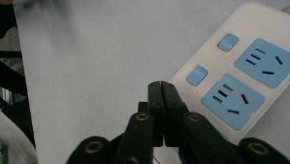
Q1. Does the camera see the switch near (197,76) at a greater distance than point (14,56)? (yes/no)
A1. no

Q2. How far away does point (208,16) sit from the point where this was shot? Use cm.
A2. approximately 17.9cm

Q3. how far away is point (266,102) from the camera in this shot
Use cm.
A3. approximately 10.9cm

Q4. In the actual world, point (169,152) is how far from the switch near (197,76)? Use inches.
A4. approximately 2.7in

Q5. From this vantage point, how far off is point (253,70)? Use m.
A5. approximately 0.118m

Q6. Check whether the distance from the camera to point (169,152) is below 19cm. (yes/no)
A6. yes

